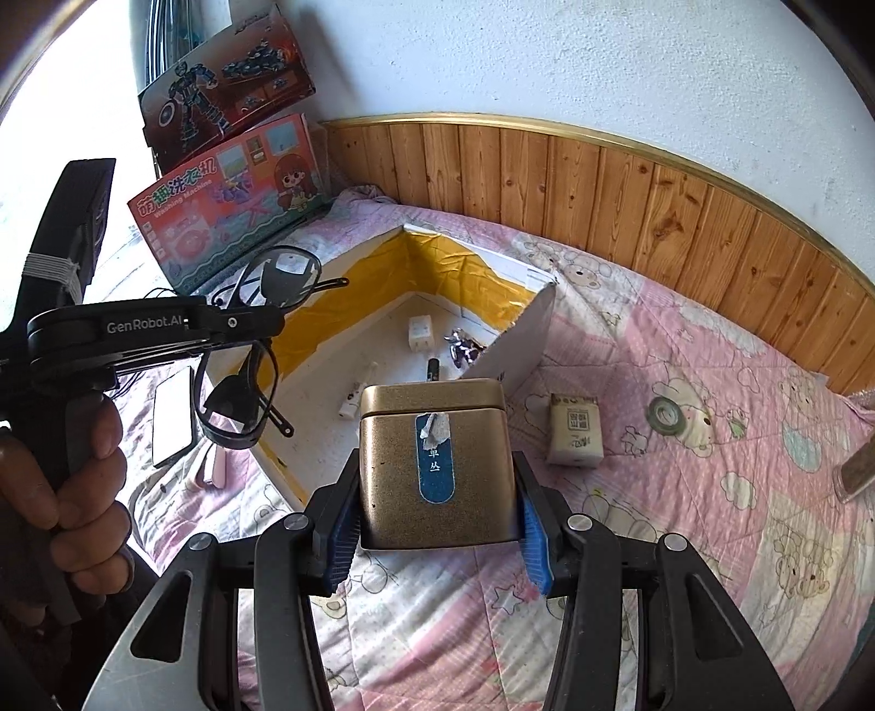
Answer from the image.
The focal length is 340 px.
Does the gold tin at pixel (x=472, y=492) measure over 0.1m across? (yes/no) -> no
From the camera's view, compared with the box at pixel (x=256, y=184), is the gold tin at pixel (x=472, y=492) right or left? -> right
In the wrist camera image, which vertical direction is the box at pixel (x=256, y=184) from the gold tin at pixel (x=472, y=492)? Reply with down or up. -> up
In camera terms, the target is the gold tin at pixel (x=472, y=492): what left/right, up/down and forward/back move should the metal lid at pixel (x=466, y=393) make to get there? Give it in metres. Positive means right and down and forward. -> 0.001, 0.026, -0.013
